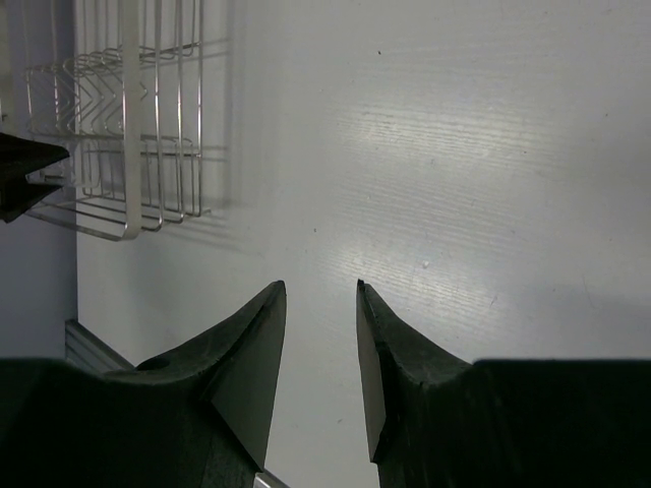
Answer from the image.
- Camera-to-surface at (625, 69) range?
- roughly 222 mm
- Compare the depth of the surface at (61, 241) and the surface at (378, 41); which is closer to the camera?
- the surface at (378, 41)
- Which of these two is further from the camera: the surface at (320, 62), the surface at (94, 263)?
- the surface at (94, 263)
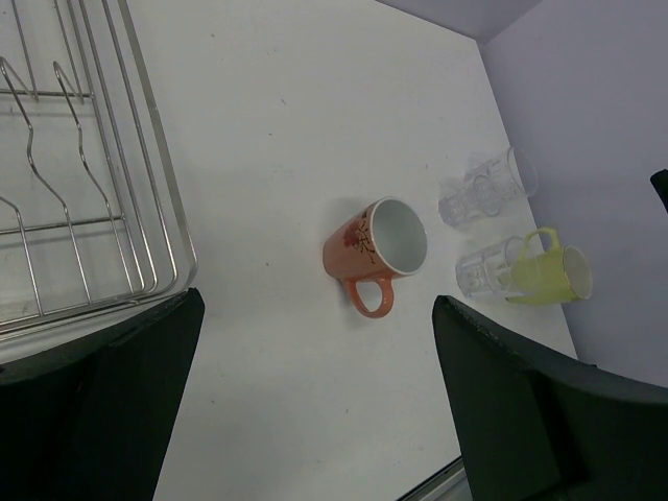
- Camera-to-surface at (581, 418) range?
- roughly 60 mm
- Compare the depth of the surface at (455, 209) and the surface at (91, 434); which is closer to the camera?
- the surface at (91, 434)
- Which of these two is further from the camera: the surface at (661, 119), the surface at (164, 171)?
- the surface at (661, 119)
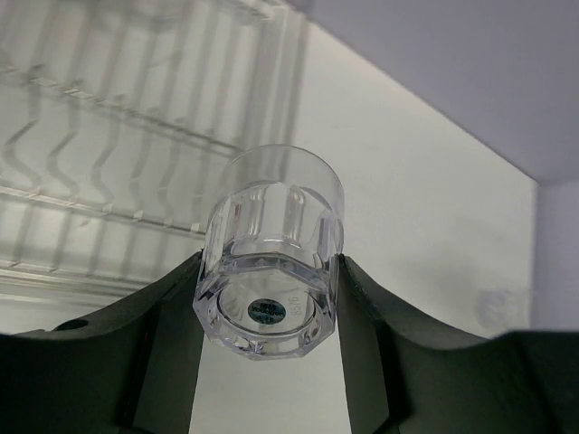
- Camera-to-surface at (206, 311) range?
- roughly 124 mm
- Compare the depth of the surface at (494, 77) and the surface at (27, 324); which is closer to the camera?
- the surface at (27, 324)
- Which of these two is further from the camera: the surface at (339, 107), the surface at (117, 330)?
- the surface at (339, 107)
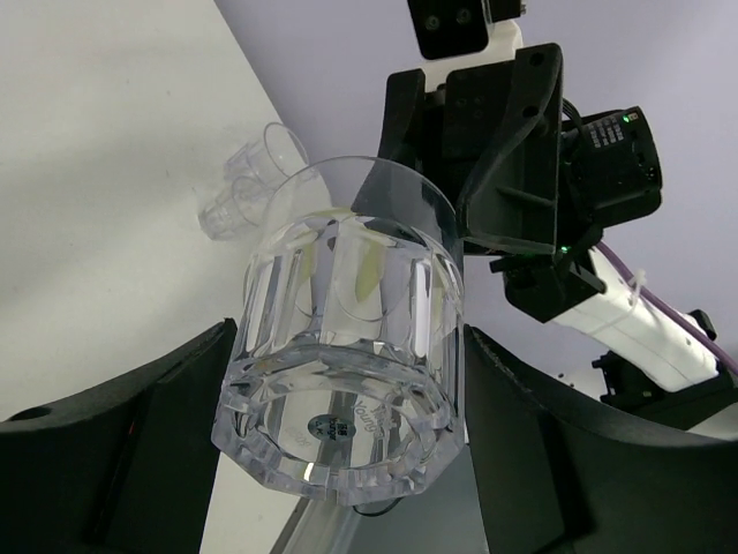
- Camera-to-surface at (194, 180) range?
- roughly 554 mm
- Compare the depth of the surface at (629, 32) and the surface at (221, 349); which is closer to the camera?
- the surface at (221, 349)
- Which of these two is further from the camera: the surface at (142, 275), the surface at (567, 256)?
- the surface at (142, 275)
